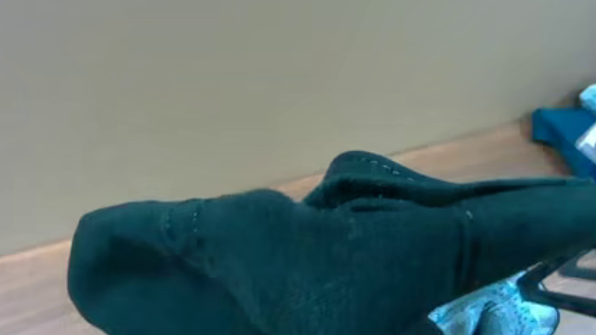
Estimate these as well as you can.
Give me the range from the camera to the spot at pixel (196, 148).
about 0.522 meters
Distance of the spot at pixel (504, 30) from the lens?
about 0.567 meters
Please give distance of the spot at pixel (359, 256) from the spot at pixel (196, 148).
about 0.457 meters
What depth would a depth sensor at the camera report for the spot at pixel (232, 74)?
about 0.474 meters
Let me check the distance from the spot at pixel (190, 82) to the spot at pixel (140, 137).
about 0.080 meters
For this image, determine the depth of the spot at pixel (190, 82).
about 0.465 meters
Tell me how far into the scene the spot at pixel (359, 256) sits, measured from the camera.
about 0.083 meters
